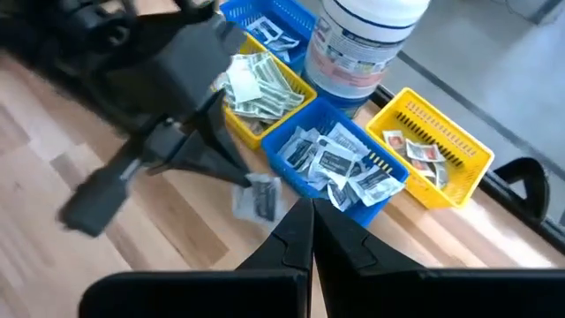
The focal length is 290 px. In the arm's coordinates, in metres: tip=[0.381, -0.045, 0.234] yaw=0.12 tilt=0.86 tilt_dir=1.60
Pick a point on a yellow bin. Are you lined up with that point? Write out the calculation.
Yellow bin: at (264, 93)
Spot straight below the gripper: (274, 277)
Offset right in the image ≈ -0.022 m
Offset up in the image ≈ 0.223 m
Image right, in the arm's axes = (cos(yaw), sin(yaw)) = (cos(0.12), sin(0.12)) = (0.993, 0.120)
Image up, in the arm's axes = (-sin(yaw), cos(yaw)) = (-0.120, 0.993)
Move = offset right × image right + offset up × image up = -0.022 × (0.993, 0.120) + 0.223 × (-0.120, 0.993) = (-0.049, 0.219) m
New position = tip + move = (0.381, -0.045) + (-0.049, 0.219) = (0.332, 0.174) m
Distance to move = √((-0.049)² + 0.219²) = 0.224 m
Lined up (within 0.02 m)? 0.224 ≥ 0.02, so no
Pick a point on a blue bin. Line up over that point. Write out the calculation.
Blue bin: at (340, 168)
Spot straight below the gripper: (274, 277)
Offset right in the image ≈ 0.072 m
Offset up in the image ≈ 0.117 m
Image right, in the arm's axes = (cos(yaw), sin(yaw)) = (cos(0.12), sin(0.12)) = (0.993, 0.120)
Image up, in the arm's axes = (-sin(yaw), cos(yaw)) = (-0.120, 0.993)
Move = offset right × image right + offset up × image up = 0.072 × (0.993, 0.120) + 0.117 × (-0.120, 0.993) = (0.057, 0.125) m
New position = tip + move = (0.381, -0.045) + (0.057, 0.125) = (0.438, 0.080) m
Distance to move = √(0.057² + 0.125²) = 0.137 m
Already lined up (within 0.02 m)? 0.137 ≥ 0.02, so no
